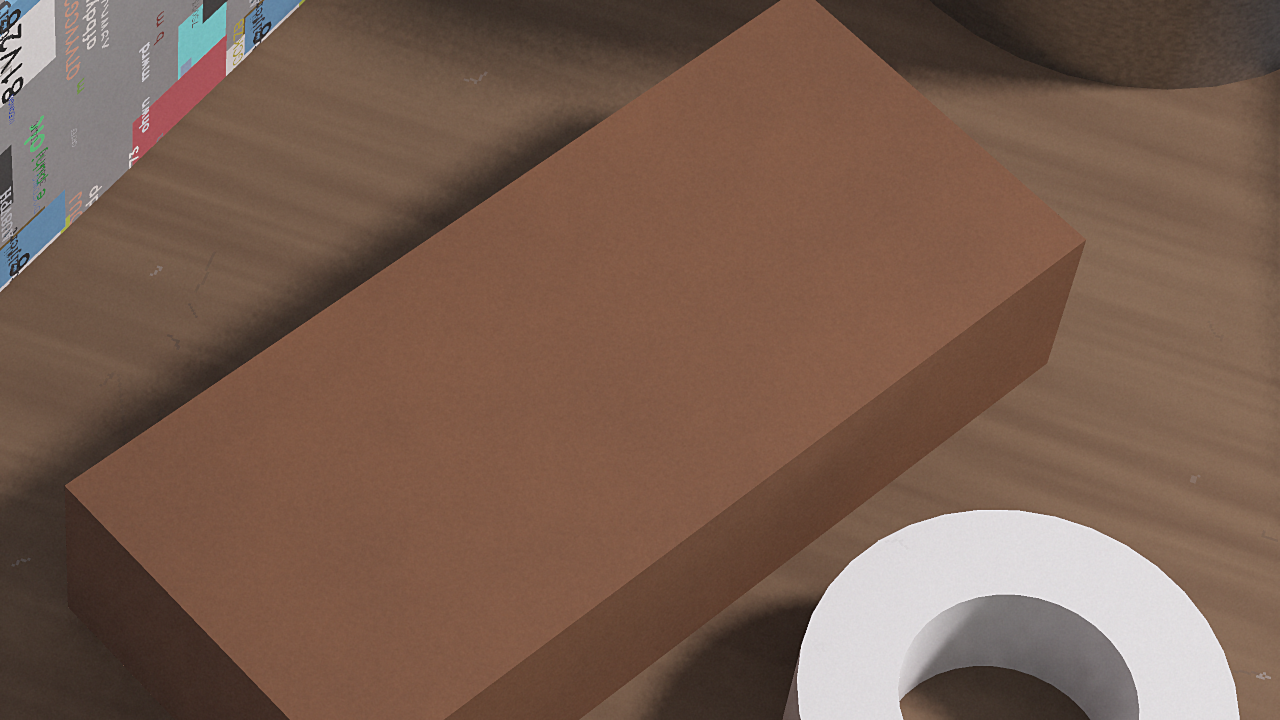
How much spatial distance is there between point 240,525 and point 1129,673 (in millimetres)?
119

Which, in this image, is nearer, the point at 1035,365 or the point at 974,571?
the point at 974,571

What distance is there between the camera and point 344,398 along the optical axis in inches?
21.75

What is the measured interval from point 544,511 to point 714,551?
2.6 cm

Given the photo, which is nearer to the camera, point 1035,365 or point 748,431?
point 748,431

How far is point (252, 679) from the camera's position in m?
0.53

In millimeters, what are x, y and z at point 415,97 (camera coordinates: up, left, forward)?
(39, 33, 620)

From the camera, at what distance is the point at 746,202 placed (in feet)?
1.89

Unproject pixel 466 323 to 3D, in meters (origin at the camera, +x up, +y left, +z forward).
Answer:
(0.005, 0.023, 0.561)

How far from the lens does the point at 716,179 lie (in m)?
0.58

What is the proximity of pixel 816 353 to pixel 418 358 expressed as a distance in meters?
0.05

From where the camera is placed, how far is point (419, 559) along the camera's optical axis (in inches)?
21.25

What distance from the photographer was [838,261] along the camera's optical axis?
573 mm

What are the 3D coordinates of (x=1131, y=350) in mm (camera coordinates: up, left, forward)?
(1, -71, 607)

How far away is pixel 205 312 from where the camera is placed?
59.5 cm

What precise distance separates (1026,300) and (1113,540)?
0.04 metres

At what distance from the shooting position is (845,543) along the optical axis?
1.915ft

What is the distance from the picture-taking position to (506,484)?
547 millimetres

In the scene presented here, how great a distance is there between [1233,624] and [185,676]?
0.15 metres

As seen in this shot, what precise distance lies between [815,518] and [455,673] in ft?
0.23
